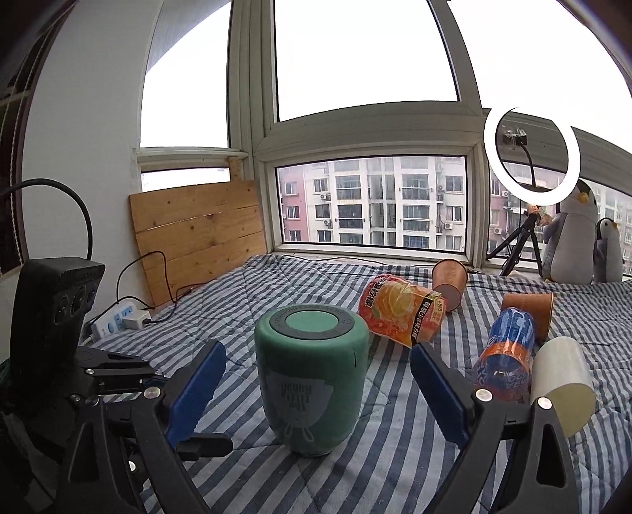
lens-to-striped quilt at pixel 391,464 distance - 0.148 m.
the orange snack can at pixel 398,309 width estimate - 0.075 m.
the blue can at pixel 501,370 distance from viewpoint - 0.169 m.
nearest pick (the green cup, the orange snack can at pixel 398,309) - The green cup.
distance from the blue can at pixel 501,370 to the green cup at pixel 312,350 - 0.190 m.
